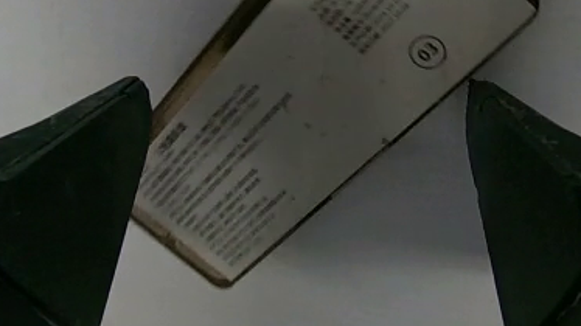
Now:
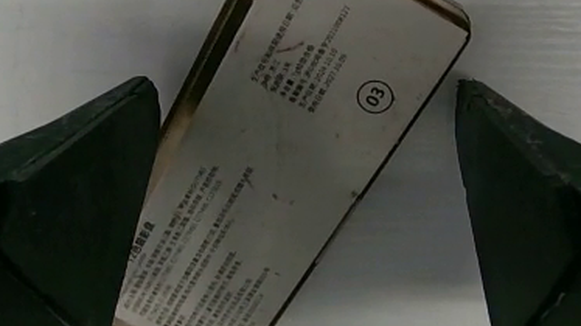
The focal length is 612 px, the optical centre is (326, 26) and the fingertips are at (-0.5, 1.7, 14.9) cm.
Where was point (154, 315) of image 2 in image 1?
[169, 209]
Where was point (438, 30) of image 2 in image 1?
out of view
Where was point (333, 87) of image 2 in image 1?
[388, 34]
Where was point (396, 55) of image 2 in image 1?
[458, 15]
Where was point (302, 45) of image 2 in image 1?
out of view
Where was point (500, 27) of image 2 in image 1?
[569, 1]
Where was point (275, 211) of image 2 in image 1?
[305, 140]
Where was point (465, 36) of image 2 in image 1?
[532, 11]
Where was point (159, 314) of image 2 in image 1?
[173, 209]
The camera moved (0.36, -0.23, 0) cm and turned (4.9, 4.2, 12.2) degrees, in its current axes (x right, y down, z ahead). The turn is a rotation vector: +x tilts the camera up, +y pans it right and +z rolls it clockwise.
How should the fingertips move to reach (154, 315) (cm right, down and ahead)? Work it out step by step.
Match in image 1: (169, 209)
Lens distortion: small, but the shift is too small to rely on once the turn is undone
Depth ≈ 16.9 cm
Right of the camera = (x - centre x) × depth / focal length = (154 - 326) × 16.9 / 612 = -4.7 cm
Down from the camera = (y - centre y) × depth / focal length = (315 - 26) × 16.9 / 612 = 8.0 cm
From the fingertips = (right, down, depth) - fingertips = (-4.7, 8.0, 16.9) - (-0.5, 1.7, 14.9) = (-4.2, 6.3, 2.0) cm
Between the fingers? no
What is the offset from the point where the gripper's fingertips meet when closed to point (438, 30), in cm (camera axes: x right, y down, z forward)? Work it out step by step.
Match in image 1: out of view, so can't triangulate
Depth ≈ 13.6 cm
Right of the camera = (x - centre x) × depth / focal length = (438 - 326) × 13.6 / 612 = 2.5 cm
Down from the camera = (y - centre y) × depth / focal length = (30 - 26) × 13.6 / 612 = 0.1 cm
From the fingertips = (right, down, depth) - fingertips = (2.5, 0.1, 13.6) - (-0.5, 1.7, 14.9) = (3.0, -1.6, -1.3) cm
Between the fingers? no
